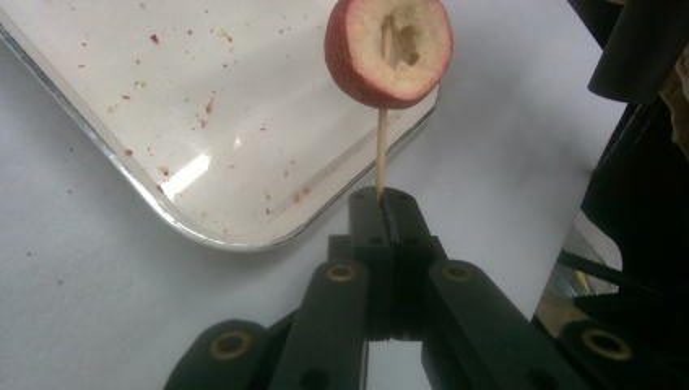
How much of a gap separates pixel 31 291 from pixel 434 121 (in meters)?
0.18

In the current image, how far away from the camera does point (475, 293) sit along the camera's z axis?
64 mm

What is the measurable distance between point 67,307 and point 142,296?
17 mm

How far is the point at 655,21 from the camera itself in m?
0.13

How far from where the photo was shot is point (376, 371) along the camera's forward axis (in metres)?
0.13

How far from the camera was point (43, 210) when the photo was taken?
0.10m

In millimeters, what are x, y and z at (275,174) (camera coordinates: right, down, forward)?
(-26, -8, 133)

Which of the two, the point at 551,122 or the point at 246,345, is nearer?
the point at 246,345

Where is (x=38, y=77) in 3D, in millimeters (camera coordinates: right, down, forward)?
(-79, -31, 91)

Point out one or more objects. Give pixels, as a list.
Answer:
- thin wooden skewer (381,151)
- tray (202,236)
- cored red fruit (390,49)

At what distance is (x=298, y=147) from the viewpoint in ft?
0.47

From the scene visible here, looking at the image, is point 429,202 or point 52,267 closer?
point 52,267

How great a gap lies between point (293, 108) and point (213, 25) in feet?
0.15

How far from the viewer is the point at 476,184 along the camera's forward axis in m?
0.20

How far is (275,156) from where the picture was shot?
136mm

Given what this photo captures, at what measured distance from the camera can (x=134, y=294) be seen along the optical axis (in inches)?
3.95

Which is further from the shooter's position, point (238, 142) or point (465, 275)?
point (238, 142)
